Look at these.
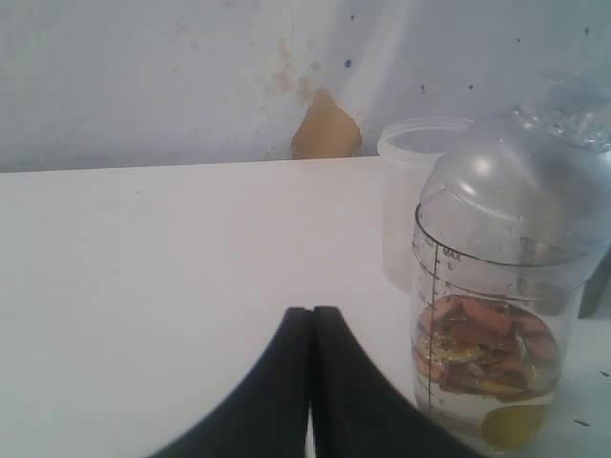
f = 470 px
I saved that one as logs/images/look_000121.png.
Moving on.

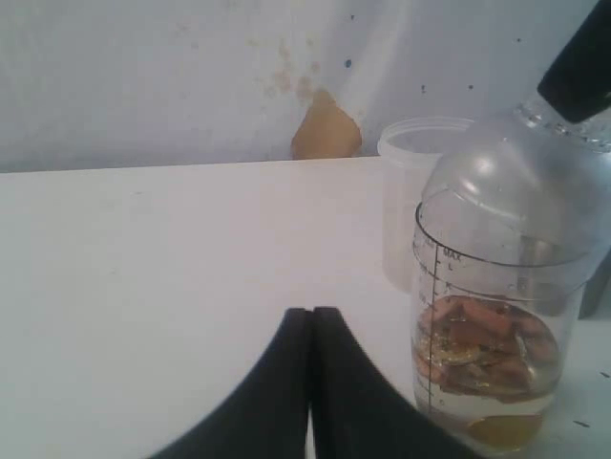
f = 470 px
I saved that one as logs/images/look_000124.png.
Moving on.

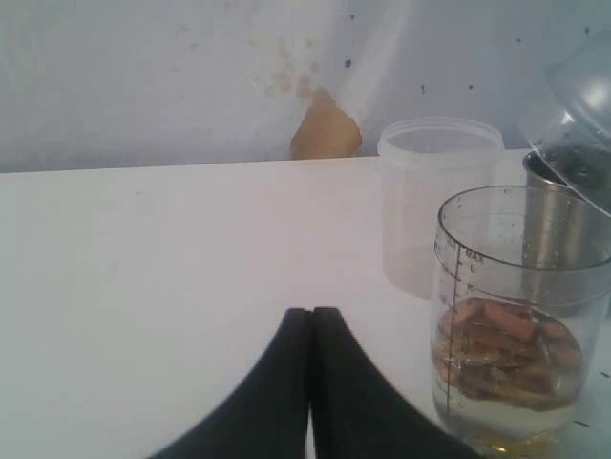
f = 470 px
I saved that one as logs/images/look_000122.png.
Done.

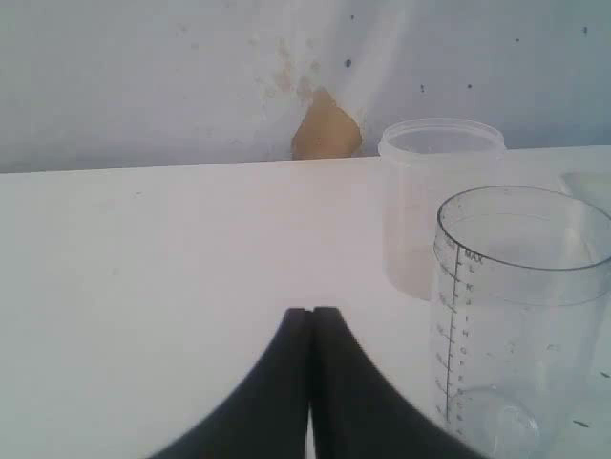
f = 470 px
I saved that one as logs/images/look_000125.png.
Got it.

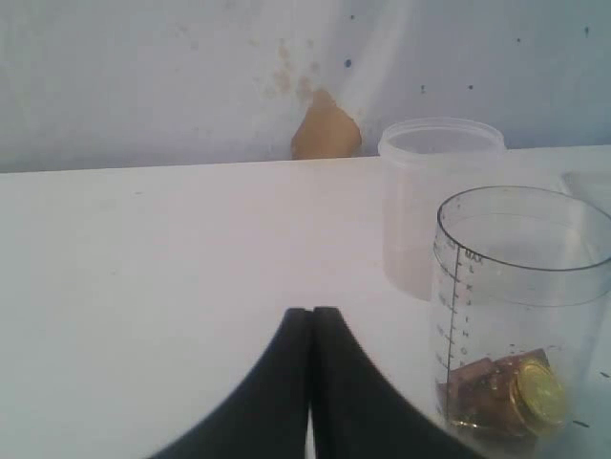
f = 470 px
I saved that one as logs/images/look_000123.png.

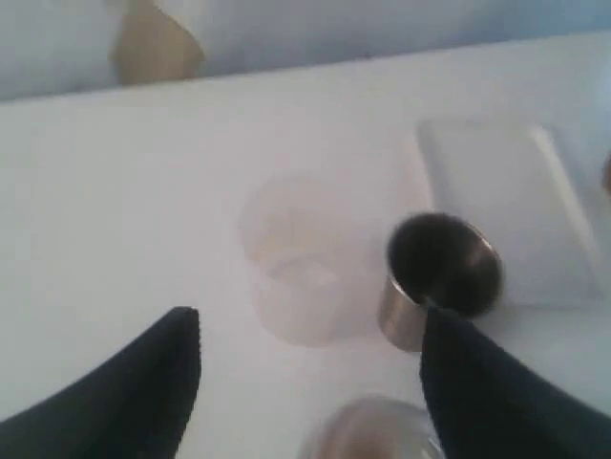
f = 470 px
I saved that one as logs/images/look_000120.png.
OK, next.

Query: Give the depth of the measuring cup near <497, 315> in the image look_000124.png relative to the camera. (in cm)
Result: 23.9
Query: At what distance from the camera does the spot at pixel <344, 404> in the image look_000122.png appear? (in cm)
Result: 7.4
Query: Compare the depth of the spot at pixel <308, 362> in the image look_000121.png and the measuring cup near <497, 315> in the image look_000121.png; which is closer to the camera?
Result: spot at pixel <308, 362> in the image look_000121.png
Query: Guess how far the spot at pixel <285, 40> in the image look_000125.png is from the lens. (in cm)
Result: 61.7
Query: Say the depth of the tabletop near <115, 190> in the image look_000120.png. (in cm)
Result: 53.8
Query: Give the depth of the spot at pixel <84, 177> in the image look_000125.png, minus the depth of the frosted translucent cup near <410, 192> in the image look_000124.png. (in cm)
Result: 24.1
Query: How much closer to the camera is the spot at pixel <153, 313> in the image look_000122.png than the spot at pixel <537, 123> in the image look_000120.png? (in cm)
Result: 21.7
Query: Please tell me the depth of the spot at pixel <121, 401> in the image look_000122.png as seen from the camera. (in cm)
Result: 33.8
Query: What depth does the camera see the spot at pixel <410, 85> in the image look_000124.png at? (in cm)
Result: 68.2
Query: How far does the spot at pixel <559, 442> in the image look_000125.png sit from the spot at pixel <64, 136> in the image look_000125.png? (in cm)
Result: 66.3
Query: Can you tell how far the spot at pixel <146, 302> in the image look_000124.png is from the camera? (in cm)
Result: 43.3
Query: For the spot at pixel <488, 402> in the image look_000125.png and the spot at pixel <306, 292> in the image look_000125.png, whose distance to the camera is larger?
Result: spot at pixel <306, 292> in the image look_000125.png
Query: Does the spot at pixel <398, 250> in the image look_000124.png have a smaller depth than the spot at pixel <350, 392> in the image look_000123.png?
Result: no
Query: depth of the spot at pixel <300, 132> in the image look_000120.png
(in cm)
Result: 60.7
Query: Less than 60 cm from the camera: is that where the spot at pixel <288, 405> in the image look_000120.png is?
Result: yes
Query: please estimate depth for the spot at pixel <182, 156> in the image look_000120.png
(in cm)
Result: 57.1
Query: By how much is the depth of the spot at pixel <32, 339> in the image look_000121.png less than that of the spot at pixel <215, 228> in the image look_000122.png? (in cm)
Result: 14.9
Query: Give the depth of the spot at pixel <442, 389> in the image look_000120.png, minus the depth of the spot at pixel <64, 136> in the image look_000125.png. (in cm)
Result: -55.8
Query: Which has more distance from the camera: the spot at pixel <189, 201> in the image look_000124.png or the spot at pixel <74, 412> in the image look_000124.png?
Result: spot at pixel <189, 201> in the image look_000124.png
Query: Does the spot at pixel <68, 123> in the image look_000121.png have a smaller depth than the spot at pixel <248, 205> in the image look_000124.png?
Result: no
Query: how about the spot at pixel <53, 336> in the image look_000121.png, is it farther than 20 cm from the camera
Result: yes
